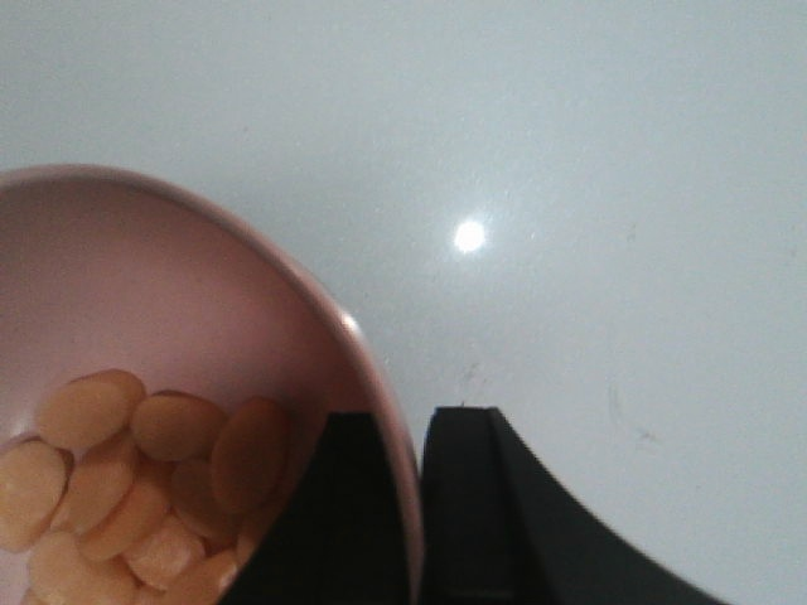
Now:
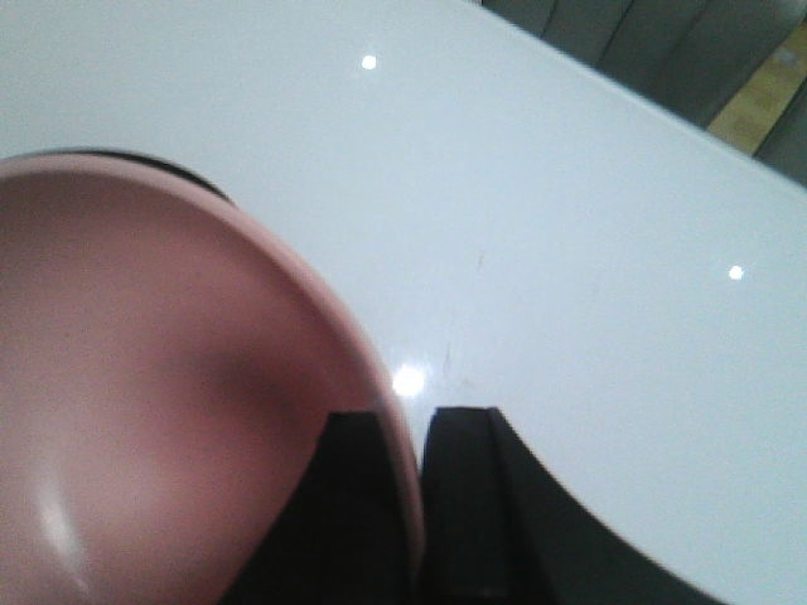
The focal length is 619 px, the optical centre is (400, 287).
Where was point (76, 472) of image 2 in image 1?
out of view
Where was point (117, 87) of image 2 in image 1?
[122, 59]
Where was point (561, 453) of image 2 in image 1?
[793, 501]
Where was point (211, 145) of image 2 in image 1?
[260, 125]
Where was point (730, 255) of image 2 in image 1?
out of view
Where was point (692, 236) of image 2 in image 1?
out of view
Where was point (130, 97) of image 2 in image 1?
[142, 71]
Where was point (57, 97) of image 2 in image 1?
[52, 92]
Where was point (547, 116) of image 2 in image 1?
out of view
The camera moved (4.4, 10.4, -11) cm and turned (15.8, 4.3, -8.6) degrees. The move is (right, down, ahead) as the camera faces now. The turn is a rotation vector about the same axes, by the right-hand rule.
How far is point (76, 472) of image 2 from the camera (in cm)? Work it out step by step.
Match in image 1: out of view, so can't triangulate
Depth ≈ 15.5 cm
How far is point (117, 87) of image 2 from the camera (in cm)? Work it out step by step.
Match in image 1: (122, 59)
Lens distortion: small
Without the rotation = (122, 59) rotated by (-15.8, -4.3, 8.6) degrees = (110, 194)
Parallax in y = 194 − 87 = 107 px
Pixels from centre = 194 − 287 = -93 px
Depth = (focal length × move down − pixels from centre × move ahead) ÷ parallax = (619 × 10.4 − (-93) × (-11)) ÷ 107 = (6437.6 − 1023) ÷ 107 = 5414.6 ÷ 107 = 50.6 cm
